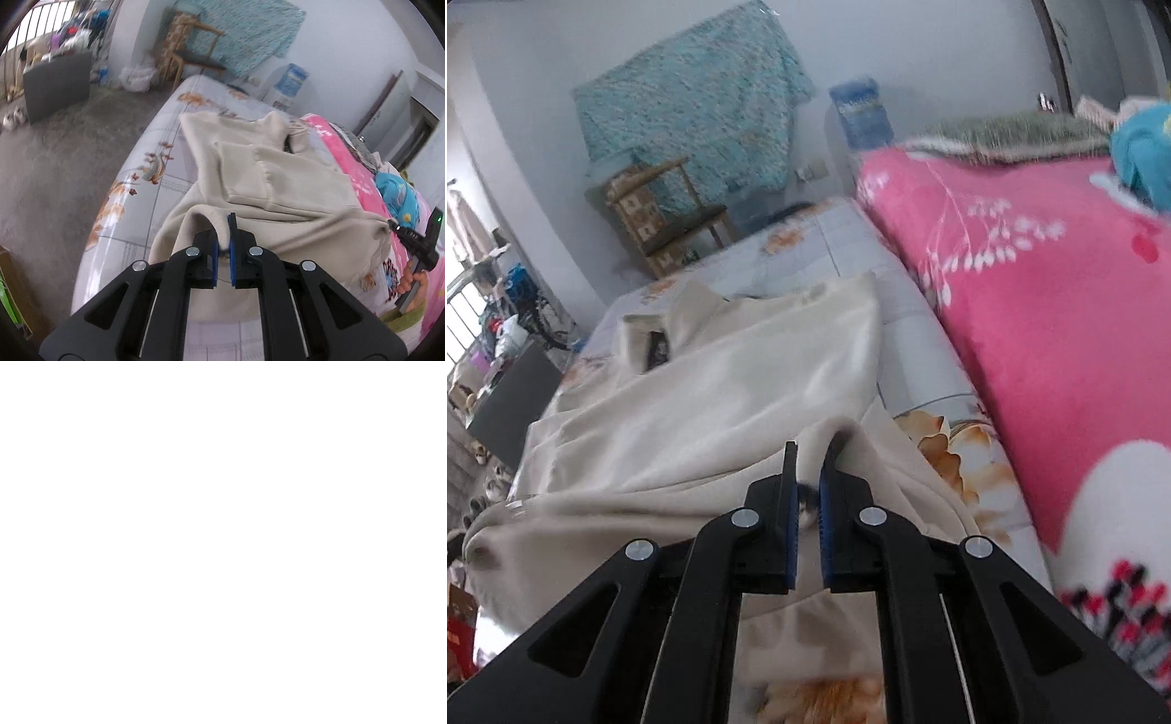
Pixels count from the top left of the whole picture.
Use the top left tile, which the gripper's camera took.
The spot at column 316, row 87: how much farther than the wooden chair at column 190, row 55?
0.548 m.
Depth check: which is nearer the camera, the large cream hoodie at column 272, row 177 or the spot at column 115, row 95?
The large cream hoodie at column 272, row 177.
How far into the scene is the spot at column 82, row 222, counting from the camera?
0.487 m.
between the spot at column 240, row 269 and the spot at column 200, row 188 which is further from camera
The spot at column 200, row 188.
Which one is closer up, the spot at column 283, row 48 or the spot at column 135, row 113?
The spot at column 135, row 113.
